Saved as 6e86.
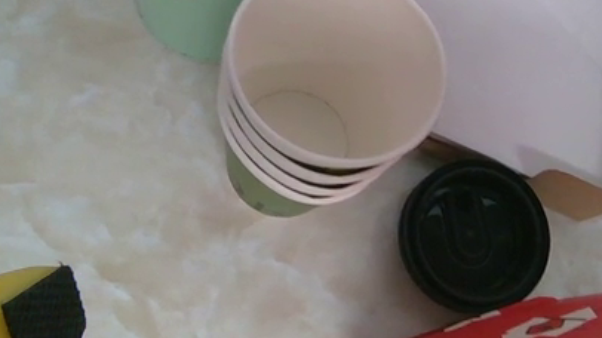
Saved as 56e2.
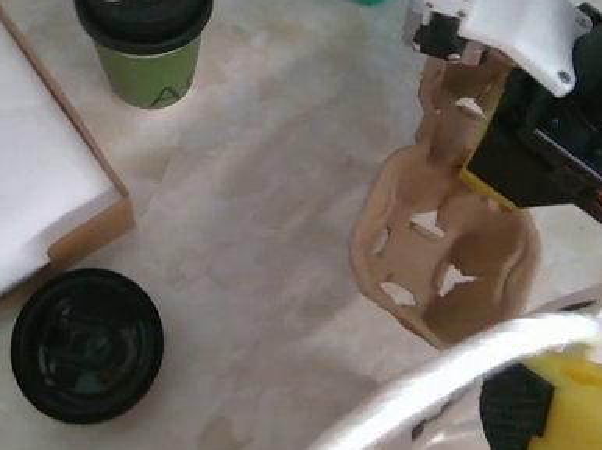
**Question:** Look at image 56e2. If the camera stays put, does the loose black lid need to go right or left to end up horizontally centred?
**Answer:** right

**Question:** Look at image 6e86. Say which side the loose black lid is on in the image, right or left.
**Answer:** right

